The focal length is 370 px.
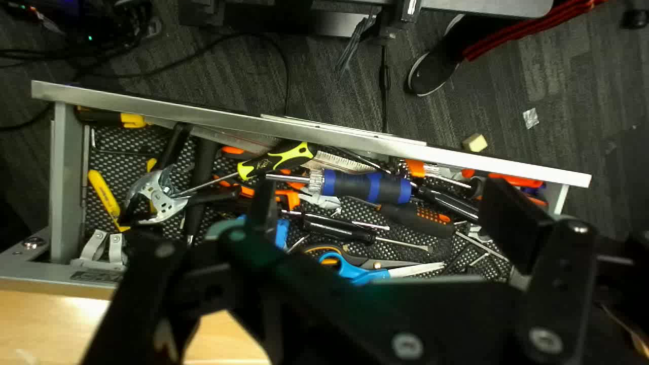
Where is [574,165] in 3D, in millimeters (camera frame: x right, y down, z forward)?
(1004, -78, 1507)

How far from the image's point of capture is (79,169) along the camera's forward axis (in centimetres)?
50.9

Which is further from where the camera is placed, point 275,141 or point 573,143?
point 573,143

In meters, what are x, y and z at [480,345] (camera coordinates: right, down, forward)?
(0.031, 0.032, 0.074)

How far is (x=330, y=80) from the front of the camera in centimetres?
140.8

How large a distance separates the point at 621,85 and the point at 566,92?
0.721 ft

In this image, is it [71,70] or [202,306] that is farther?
[71,70]

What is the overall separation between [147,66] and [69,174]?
1014 millimetres

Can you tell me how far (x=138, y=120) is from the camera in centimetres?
49.0

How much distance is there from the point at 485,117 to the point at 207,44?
1.086 metres

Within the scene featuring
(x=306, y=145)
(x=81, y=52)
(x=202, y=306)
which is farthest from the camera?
(x=81, y=52)

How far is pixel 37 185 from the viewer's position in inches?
54.00

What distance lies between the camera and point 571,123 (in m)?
1.463

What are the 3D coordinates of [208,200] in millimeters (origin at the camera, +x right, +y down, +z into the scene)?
(-163, 22, 513)

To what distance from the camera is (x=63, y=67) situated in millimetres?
1326

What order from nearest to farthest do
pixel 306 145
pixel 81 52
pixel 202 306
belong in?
pixel 202 306
pixel 306 145
pixel 81 52

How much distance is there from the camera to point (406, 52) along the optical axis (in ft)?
4.545

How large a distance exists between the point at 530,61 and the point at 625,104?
43.5 cm

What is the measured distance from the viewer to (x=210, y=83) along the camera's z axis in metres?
1.388

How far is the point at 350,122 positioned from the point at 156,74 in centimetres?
74.0

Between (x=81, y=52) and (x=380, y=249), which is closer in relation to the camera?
(x=380, y=249)

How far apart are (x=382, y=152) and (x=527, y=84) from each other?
3.991 ft

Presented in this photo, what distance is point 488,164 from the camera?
1.605ft
